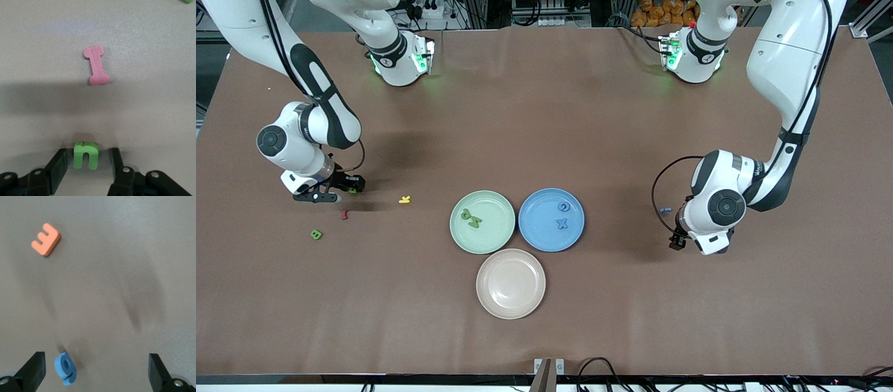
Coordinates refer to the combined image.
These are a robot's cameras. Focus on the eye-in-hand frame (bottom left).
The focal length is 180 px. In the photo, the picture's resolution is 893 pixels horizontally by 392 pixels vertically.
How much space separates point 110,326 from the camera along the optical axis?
0.198 meters

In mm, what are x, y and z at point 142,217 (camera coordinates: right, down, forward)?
(46, -78, 176)

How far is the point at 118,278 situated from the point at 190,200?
4.06 inches

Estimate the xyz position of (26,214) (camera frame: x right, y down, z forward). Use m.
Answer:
(-0.082, -0.092, 0.207)

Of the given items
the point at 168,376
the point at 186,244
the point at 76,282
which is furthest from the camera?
the point at 76,282

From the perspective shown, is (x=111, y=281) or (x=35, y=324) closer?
(x=111, y=281)

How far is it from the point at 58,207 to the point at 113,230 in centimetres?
6.7

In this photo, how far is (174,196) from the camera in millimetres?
167

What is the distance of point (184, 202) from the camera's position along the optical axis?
0.542 feet

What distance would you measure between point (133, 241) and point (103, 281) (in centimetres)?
5.3

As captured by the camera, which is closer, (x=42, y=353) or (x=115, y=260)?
(x=42, y=353)

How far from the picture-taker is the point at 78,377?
21.5cm

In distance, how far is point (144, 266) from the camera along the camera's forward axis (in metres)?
0.181

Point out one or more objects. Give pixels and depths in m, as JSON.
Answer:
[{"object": "orange letter", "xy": [46, 239], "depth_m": 0.196}]

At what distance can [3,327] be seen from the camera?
23.3 centimetres

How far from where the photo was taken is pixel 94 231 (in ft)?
0.623

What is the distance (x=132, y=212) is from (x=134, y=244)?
0.033 metres

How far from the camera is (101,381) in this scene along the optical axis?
8.22 inches
